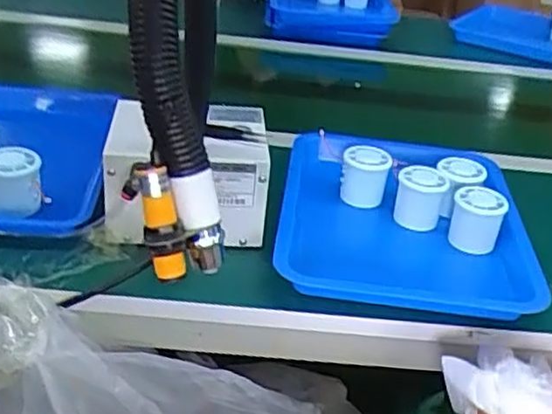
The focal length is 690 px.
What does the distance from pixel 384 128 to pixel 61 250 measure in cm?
63.8

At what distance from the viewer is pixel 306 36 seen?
131.0cm

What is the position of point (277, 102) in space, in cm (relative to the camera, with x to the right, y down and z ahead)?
(0.2, -18.2, 120.0)

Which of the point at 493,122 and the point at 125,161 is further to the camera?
the point at 493,122

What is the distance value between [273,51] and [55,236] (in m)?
0.72

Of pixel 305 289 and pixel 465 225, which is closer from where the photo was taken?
pixel 305 289

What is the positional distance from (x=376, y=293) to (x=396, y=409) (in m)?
0.70

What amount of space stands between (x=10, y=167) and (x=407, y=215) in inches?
16.55

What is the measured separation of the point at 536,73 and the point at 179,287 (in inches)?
37.09

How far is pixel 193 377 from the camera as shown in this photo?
61.5 centimetres

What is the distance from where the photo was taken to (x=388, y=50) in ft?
4.18

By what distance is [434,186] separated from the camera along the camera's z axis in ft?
2.43

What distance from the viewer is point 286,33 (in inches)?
54.26

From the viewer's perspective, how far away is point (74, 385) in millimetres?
625

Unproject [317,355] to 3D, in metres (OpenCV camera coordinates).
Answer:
(0.039, 0.141, 0.649)

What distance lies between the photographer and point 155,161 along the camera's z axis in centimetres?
39.3

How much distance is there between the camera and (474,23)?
139.6 cm

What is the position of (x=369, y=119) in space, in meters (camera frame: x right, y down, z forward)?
(0.154, -0.145, 1.129)

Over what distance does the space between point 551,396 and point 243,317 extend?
10.65 inches

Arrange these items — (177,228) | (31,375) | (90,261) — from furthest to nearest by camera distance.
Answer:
(90,261) > (31,375) > (177,228)

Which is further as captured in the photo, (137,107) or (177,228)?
(137,107)

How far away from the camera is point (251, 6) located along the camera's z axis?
1650 millimetres

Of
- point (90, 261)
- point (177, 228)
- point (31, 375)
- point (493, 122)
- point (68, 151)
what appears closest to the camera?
point (177, 228)
